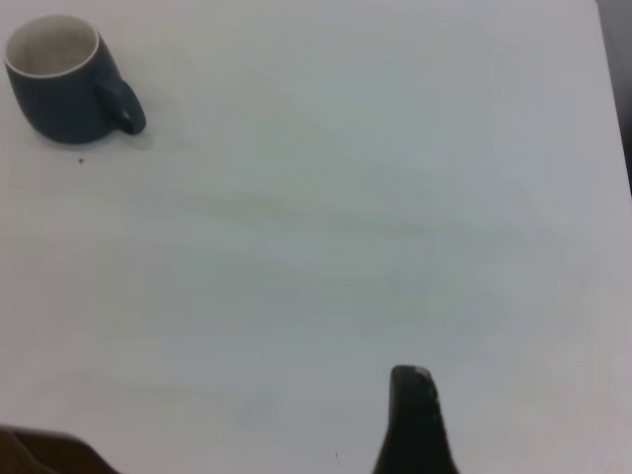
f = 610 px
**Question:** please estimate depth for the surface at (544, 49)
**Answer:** The surface at (544, 49) sits about 66.6 cm away.

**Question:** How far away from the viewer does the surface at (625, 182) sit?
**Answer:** Its depth is about 58.3 cm.

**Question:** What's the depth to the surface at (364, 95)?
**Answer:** Maybe 62.7 cm.

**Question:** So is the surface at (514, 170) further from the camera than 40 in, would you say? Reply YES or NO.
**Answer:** NO

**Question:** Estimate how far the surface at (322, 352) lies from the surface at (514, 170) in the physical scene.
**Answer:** Just about 25.8 cm.

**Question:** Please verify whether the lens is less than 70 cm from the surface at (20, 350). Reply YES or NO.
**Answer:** YES

